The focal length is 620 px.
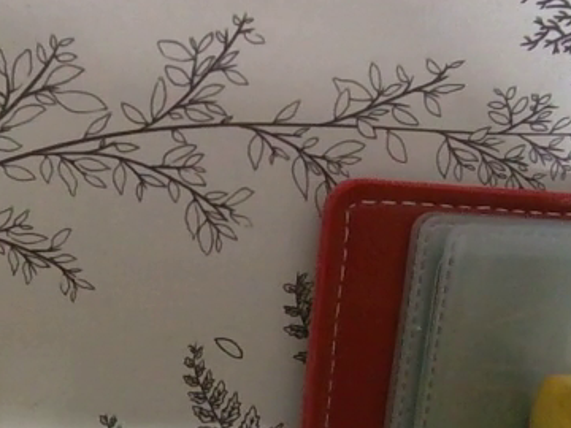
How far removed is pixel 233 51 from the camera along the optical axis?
89mm

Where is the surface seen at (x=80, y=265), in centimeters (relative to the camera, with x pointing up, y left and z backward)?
(-0.8, 3.1, -9.2)

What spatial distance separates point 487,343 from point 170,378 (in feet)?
0.165

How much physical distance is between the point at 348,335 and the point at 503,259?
0.026m

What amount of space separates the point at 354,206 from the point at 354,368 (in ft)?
0.086

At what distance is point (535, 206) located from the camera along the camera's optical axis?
0.100 m

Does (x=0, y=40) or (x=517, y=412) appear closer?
(x=0, y=40)

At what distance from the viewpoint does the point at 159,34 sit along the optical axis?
0.285 feet

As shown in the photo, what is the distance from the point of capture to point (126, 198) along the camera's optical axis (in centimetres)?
9.1

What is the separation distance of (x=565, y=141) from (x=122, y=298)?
74mm

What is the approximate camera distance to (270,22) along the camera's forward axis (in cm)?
8.9

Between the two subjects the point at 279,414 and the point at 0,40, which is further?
the point at 279,414

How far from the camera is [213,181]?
3.65 inches

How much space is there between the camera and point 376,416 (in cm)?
10.3

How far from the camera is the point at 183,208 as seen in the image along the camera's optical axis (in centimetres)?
9.3

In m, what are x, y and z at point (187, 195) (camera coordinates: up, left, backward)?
(0.003, 0.015, -0.092)
